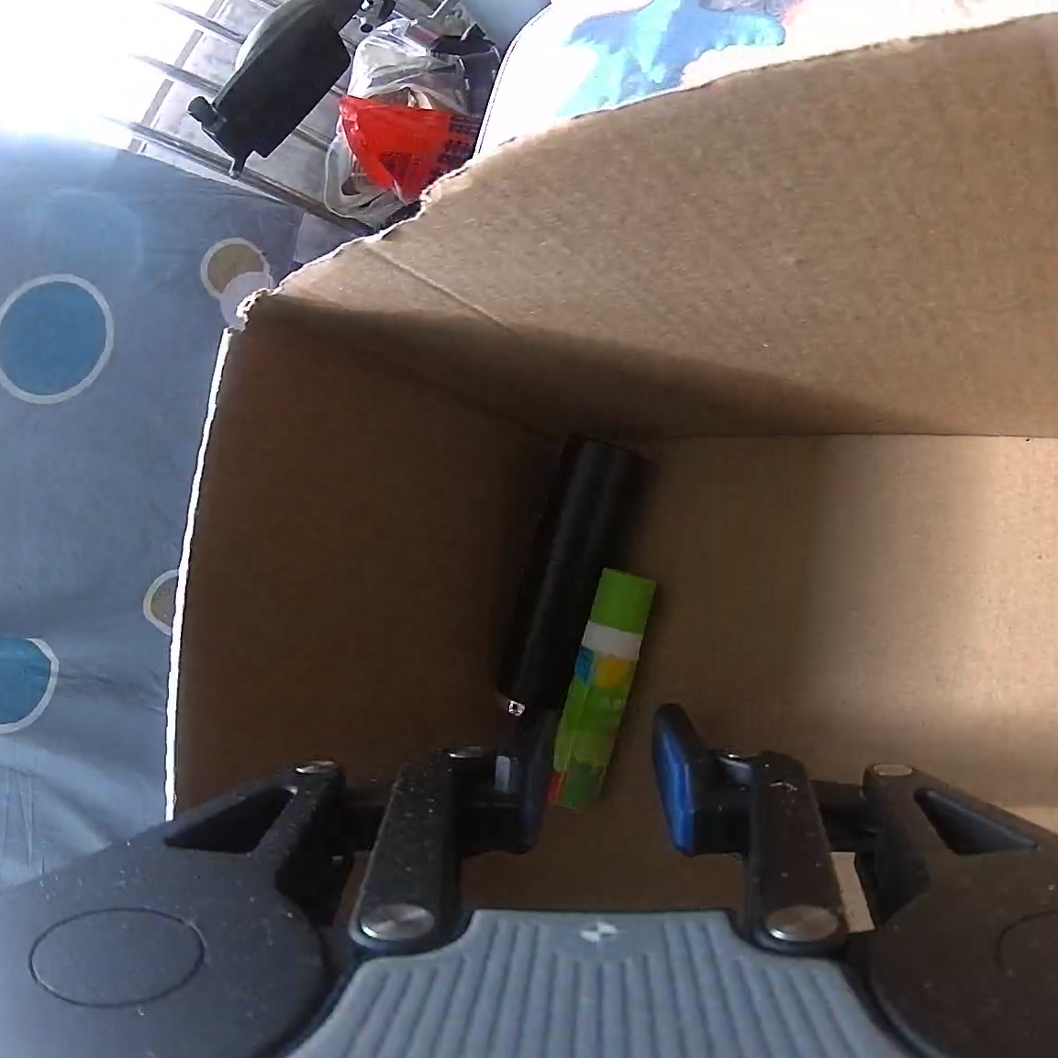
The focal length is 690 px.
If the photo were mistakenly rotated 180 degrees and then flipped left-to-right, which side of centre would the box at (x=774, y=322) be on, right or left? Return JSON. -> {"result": "right"}
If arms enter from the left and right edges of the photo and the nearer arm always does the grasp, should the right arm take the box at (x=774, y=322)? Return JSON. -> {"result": "yes"}
